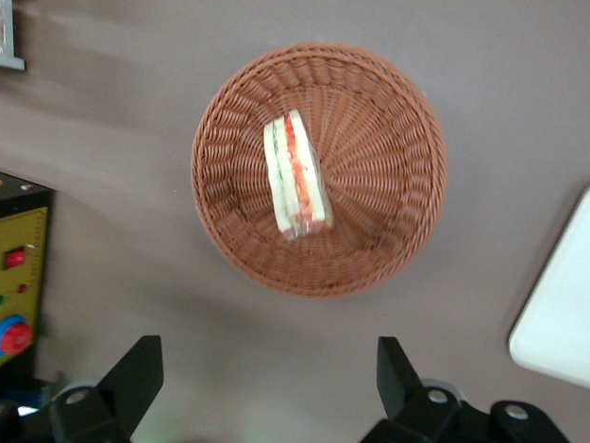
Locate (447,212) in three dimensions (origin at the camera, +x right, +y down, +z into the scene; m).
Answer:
(0.196, -0.012, 0.466)

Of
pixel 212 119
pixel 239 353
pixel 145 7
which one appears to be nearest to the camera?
pixel 212 119

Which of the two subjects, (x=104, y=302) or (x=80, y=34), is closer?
(x=80, y=34)

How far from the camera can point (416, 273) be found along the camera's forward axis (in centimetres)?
49.1

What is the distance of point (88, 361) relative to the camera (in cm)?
59.3

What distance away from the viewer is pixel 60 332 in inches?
23.06

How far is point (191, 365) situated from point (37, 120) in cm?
41.5

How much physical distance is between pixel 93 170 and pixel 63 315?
243mm

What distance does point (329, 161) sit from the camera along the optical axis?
0.453 meters

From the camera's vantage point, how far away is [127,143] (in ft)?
1.629

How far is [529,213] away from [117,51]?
0.561 m

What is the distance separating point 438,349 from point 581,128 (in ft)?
1.087

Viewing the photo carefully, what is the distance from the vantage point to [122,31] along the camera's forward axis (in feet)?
1.517

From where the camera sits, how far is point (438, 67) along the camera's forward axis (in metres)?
0.427

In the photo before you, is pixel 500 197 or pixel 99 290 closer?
pixel 500 197

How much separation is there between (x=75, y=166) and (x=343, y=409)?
0.529 meters

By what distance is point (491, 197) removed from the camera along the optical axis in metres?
0.455

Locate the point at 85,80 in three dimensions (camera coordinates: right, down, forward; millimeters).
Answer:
(-275, -185, 483)

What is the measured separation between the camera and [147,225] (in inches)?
20.56

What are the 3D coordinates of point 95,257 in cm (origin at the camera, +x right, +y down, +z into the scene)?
(-29.6, 5.3, 54.5)

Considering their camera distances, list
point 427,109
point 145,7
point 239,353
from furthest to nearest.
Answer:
point 239,353 → point 145,7 → point 427,109

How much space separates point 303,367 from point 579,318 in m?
0.381

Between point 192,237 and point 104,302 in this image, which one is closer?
point 192,237
